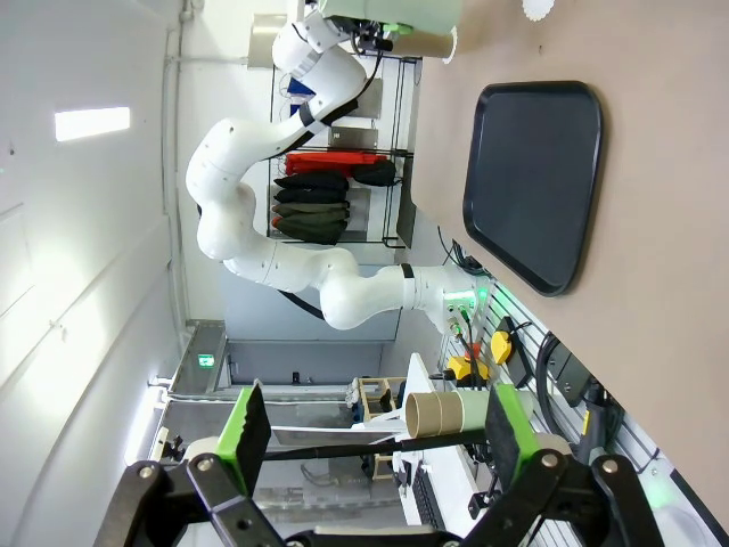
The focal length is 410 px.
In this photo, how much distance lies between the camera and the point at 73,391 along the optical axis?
227.3 centimetres

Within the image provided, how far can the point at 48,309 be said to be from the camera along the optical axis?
2020 mm

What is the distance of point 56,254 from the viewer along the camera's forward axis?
2100mm

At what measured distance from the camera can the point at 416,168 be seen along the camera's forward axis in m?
1.08

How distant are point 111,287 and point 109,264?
0.18 metres

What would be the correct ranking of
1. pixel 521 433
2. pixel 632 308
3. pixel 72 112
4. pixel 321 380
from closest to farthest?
pixel 521 433 → pixel 632 308 → pixel 72 112 → pixel 321 380

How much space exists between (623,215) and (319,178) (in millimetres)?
3942

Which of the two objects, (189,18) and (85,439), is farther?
(189,18)

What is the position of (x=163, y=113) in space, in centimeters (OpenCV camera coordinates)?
(-204.3, -169.5, 355.4)

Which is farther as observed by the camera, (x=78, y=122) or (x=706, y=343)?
(x=78, y=122)

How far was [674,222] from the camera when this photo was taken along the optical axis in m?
0.28

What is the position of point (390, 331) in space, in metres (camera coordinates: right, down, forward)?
(0.298, 0.627, 5.249)

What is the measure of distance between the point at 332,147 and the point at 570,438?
3989mm

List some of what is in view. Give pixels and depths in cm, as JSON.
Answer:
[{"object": "tray", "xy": [534, 184], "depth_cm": 51.7}]

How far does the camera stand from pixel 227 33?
351.3 centimetres

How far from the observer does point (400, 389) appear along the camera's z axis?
3.61 metres

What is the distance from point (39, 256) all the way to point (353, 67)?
7.580 ft

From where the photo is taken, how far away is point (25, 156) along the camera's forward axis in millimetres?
1662
